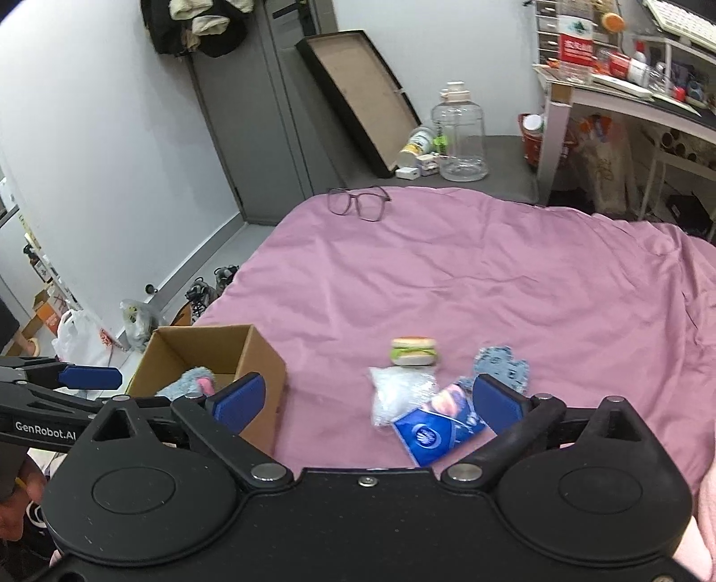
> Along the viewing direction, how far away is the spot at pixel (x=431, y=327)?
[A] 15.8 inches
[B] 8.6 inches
A
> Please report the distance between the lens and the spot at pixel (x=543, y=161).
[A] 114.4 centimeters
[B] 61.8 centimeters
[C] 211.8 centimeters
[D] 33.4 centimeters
B
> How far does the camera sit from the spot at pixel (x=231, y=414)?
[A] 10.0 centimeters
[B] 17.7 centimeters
A
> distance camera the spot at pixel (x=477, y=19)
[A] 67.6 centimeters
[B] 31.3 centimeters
A
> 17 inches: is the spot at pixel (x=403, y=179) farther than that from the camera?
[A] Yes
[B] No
A
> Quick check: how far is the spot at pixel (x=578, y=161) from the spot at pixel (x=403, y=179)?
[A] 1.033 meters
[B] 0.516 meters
B
